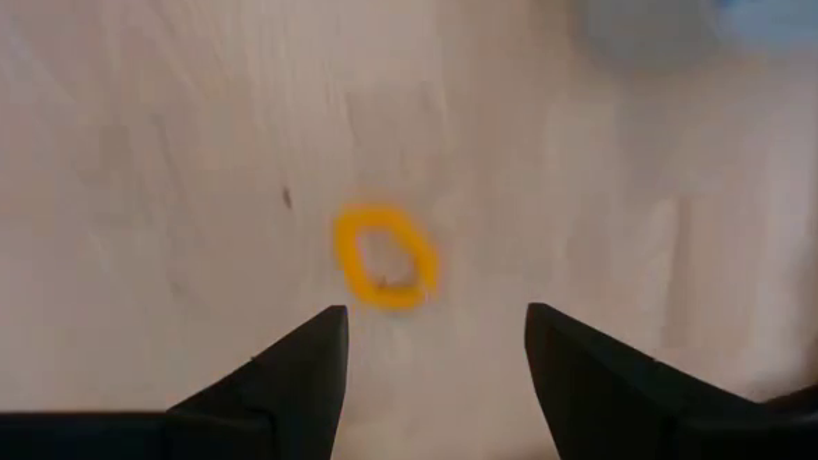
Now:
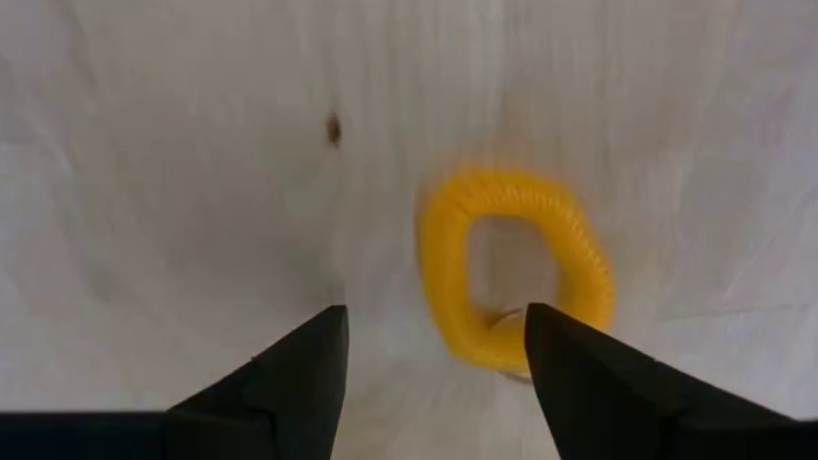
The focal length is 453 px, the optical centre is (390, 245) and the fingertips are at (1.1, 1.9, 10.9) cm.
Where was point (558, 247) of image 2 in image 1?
[403, 241]
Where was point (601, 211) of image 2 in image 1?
[422, 223]
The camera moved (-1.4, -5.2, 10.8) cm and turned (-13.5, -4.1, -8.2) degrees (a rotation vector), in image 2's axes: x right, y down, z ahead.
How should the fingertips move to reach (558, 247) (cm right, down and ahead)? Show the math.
Match in image 1: (403, 241)
Lens distortion: small
Without the rotation = (403, 241) rotated by (13.5, 4.1, 8.2) degrees = (445, 136)
Parallax in x = 445 − 558 = -113 px
Pixels from centre = 445 − 390 = 55 px
Depth = (focal length × move right − pixels from centre × move ahead) / parallax = (453 × (-1.4) − 55 × 10.8) / (-113) = (-634.2 − 594) / (-113) = -1228.2 / (-113) = 10.9 cm
Right of the camera = (x − centre x) × depth / focal length = (558 − 390) × 10.9 / 453 = 4.0 cm
Down from the camera = (y − centre y) × depth / focal length = (247 − 245) × 10.9 / 453 = 0.0 cm
Offset = (right, down, depth) − fingertips = (4.0, 0.0, 10.9) − (1.1, 1.9, 10.9) = (2.9, -1.9, 0.0) cm
Between the fingers? maybe
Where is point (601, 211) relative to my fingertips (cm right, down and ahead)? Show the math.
Match in image 1: (422, 223)
Lens distortion: small
Without the rotation = (422, 223) rotated by (13.5, 4.1, 8.2) degrees = (468, 120)
Parallax in x = 468 − 601 = -133 px
Pixels from centre = 468 − 390 = 78 px
Depth = (focal length × move right − pixels from centre × move ahead) / parallax = (453 × (-1.4) − 78 × 10.8) / (-133) = (-634.2 − 842.4) / (-133) = -1476.6 / (-133) = 11.1 cm
Right of the camera = (x − centre x) × depth / focal length = (601 − 390) × 11.1 / 453 = 5.2 cm
Down from the camera = (y − centre y) × depth / focal length = (211 − 245) × 11.1 / 453 = -0.8 cm
Offset = (right, down, depth) − fingertips = (5.2, -0.8, 11.1) − (1.1, 1.9, 10.9) = (4.1, -2.7, 0.2) cm
Between the fingers? no
